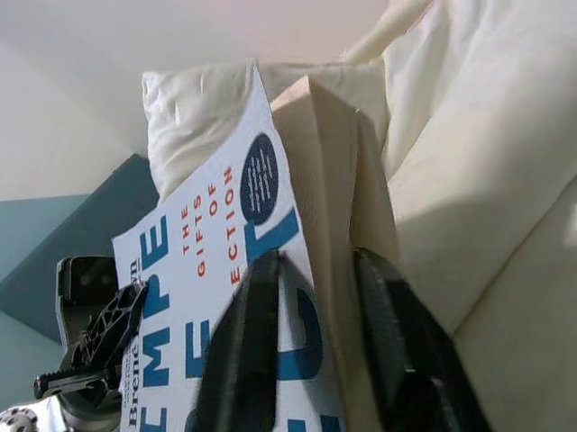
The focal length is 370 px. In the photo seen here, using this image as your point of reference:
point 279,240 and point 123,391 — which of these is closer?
point 279,240

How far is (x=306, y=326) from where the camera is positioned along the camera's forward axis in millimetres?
100

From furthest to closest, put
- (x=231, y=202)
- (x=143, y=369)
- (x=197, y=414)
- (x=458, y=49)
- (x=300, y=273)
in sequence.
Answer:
(x=458, y=49)
(x=143, y=369)
(x=231, y=202)
(x=300, y=273)
(x=197, y=414)

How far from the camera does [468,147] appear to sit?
0.223 m

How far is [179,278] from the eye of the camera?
0.199 meters

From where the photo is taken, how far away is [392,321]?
7.6 centimetres

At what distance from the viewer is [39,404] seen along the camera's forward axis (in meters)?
0.272

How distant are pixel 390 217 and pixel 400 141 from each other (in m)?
0.225

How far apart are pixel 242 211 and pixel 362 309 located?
0.066 m

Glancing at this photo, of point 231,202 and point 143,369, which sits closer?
point 231,202

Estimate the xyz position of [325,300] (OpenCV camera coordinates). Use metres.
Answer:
(0.009, 0.024, 0.097)

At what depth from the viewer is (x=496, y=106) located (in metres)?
0.231

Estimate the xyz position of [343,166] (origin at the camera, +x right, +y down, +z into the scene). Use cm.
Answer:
(1.8, -1.4, 11.8)

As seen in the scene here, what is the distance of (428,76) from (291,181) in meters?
0.295

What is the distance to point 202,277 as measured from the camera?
0.585ft

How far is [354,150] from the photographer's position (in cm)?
12.5

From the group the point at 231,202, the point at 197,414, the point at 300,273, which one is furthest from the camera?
the point at 231,202

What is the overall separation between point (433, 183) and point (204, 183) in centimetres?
13.6

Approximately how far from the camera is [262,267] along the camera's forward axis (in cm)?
9.5

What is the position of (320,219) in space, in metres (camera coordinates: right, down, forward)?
(0.009, 0.003, 0.107)

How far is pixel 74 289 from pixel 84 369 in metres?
0.096

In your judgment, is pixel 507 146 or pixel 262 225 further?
pixel 507 146

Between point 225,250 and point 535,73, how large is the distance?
0.219 meters
